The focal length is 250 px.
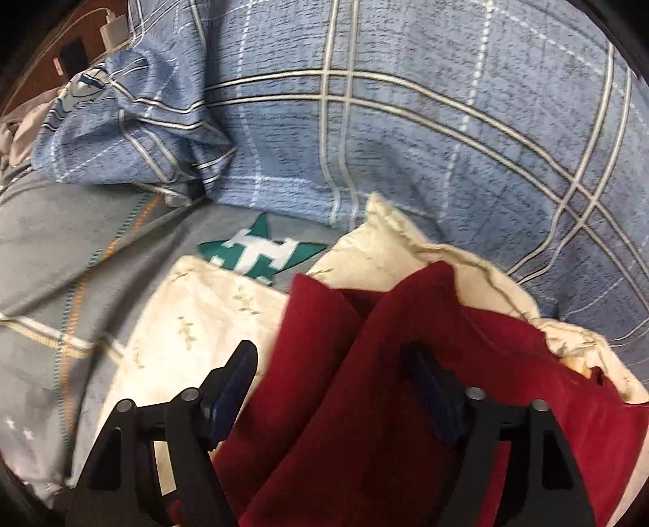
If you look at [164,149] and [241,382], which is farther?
[164,149]

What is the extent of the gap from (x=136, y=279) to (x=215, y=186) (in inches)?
4.25

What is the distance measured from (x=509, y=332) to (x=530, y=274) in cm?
4.2

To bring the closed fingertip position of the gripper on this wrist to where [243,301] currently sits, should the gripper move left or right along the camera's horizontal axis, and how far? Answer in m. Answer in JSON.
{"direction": "left", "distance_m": 0.055}

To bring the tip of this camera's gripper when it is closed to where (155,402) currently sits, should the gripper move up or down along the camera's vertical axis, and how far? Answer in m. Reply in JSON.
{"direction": "down", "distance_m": 0.045}

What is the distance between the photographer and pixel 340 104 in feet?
0.361

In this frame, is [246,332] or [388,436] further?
[246,332]

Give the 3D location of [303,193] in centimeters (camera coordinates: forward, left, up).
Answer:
(18.4, 2.0, 6.4)

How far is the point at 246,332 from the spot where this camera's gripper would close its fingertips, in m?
0.051

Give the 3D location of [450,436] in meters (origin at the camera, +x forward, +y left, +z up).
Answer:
(0.058, -0.037, -0.049)

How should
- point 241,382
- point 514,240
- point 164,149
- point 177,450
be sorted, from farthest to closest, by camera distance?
point 164,149, point 514,240, point 241,382, point 177,450

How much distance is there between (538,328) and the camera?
5.24 inches

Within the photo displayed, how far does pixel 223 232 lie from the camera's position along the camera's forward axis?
0.648 ft

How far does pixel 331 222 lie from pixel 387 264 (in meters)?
0.056

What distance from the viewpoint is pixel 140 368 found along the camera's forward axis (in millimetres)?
131

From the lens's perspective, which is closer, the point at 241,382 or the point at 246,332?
the point at 241,382

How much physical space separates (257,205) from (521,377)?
8.99 inches

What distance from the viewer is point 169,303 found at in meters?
0.155

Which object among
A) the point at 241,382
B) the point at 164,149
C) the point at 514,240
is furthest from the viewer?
the point at 164,149

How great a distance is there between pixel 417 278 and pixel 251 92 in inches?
6.23

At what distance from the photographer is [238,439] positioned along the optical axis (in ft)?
0.285

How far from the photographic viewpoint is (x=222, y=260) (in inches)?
6.97

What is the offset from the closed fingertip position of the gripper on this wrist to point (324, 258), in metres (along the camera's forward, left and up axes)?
(0.041, 0.004, 0.049)

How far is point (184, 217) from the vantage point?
0.193m

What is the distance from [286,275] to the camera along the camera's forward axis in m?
0.169

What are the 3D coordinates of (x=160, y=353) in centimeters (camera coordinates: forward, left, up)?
(13.4, 11.4, -5.2)

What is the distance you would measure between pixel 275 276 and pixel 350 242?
0.057 m
